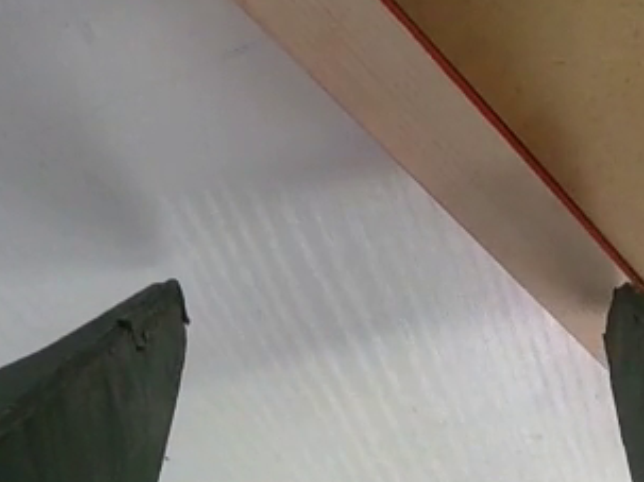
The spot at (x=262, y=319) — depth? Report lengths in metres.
0.167 m

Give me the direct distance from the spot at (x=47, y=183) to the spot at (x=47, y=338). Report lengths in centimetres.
3.5 cm

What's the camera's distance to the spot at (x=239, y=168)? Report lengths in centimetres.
14.8 cm

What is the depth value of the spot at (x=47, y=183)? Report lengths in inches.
5.8 in

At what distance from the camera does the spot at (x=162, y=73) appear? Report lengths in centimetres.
13.6 cm

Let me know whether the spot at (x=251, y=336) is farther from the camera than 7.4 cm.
yes

